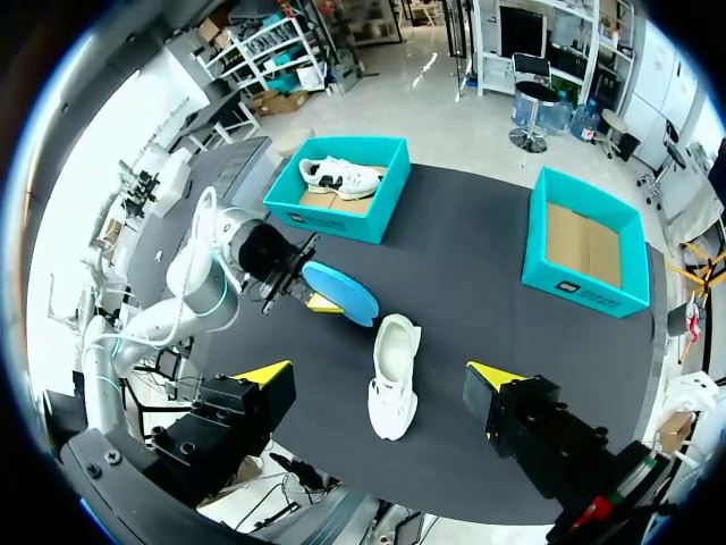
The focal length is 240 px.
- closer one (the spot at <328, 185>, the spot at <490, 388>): spot at <490, 388>
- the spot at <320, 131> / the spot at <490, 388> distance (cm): 284.6
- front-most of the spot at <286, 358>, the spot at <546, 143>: spot at <286, 358>
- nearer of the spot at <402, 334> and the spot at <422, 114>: spot at <402, 334>
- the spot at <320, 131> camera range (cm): 224.1
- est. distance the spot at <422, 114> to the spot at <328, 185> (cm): 195.5
